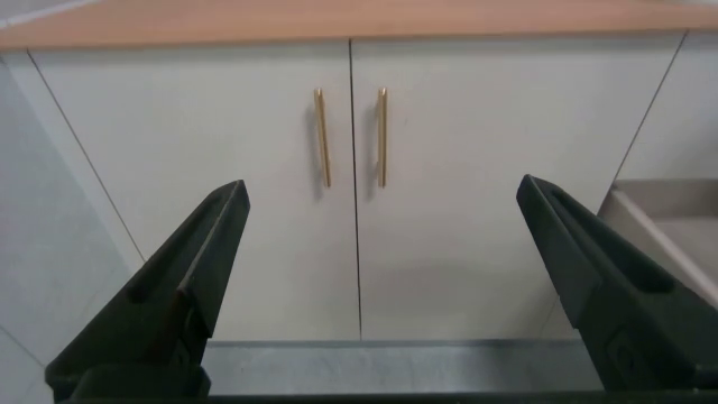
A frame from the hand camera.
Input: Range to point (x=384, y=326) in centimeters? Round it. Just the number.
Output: 82
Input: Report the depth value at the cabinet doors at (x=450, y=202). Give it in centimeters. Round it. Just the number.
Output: 60
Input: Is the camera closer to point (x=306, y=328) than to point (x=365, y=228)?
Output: no
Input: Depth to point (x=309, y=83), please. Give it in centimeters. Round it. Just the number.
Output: 47
